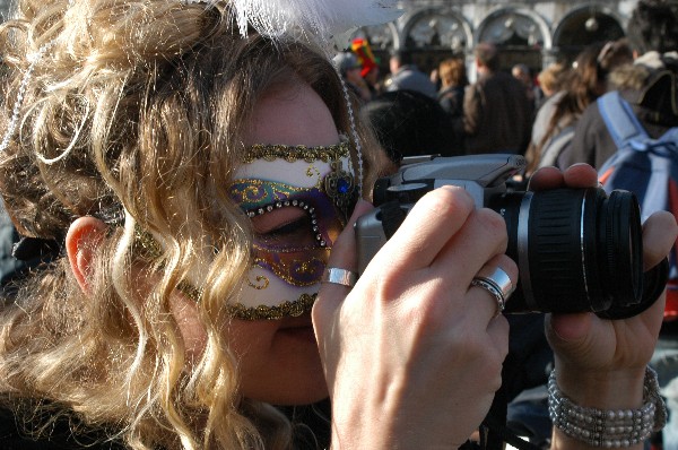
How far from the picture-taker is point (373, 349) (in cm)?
100

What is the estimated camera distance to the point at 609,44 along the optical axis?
3.99 metres

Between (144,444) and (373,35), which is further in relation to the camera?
(373,35)

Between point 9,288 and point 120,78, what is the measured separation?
67cm

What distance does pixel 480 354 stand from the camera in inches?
39.0

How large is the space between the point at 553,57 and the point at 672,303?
56.4 ft

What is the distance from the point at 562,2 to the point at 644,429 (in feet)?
63.4

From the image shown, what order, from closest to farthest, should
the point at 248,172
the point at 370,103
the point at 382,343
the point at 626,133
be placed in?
the point at 382,343, the point at 248,172, the point at 626,133, the point at 370,103

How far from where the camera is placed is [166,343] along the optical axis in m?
1.20

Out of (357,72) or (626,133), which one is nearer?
(626,133)

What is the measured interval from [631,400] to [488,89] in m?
4.18

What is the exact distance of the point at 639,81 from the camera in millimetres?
2895

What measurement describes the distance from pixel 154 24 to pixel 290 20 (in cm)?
20

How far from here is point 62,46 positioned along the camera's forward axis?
48.6 inches

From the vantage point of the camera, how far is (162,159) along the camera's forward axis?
117 cm

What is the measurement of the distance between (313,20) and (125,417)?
26.5 inches

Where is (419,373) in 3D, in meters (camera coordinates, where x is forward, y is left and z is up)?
(0.99, -0.10, -0.18)

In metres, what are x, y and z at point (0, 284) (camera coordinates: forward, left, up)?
(1.95, 0.80, -0.14)

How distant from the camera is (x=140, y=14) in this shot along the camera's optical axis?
4.03 feet

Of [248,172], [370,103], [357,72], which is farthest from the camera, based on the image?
[357,72]

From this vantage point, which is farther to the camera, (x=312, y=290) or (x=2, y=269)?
(x=2, y=269)

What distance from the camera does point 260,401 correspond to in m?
1.33

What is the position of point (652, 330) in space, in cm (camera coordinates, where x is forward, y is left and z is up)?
(151, -57, -19)
